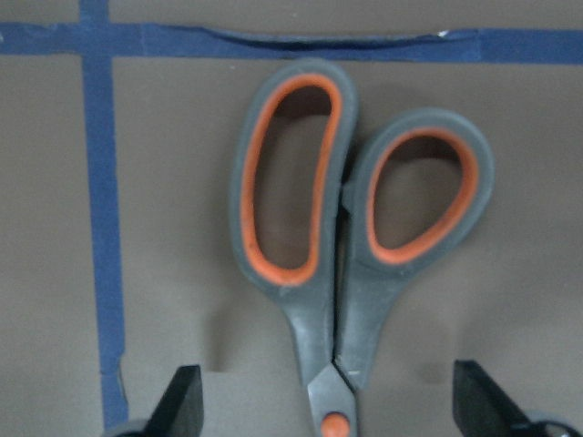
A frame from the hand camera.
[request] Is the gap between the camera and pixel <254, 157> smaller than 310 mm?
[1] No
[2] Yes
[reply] 2
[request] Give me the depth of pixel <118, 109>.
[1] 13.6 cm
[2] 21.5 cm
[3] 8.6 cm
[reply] 1
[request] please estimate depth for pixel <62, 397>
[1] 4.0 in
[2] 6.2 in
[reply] 2
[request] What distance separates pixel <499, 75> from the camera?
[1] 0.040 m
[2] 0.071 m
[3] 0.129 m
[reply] 3
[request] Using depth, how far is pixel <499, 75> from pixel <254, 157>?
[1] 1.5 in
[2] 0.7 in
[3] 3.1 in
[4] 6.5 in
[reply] 3
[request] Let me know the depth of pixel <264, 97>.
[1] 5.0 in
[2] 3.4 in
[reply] 1
